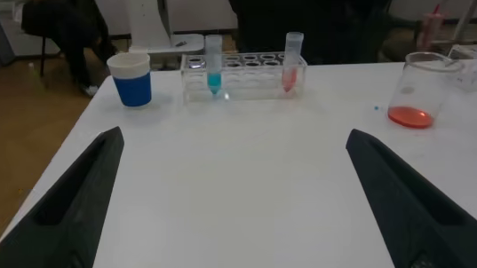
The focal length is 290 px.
The overall length of the cup located at <135, 83> works out to 10.2 cm.
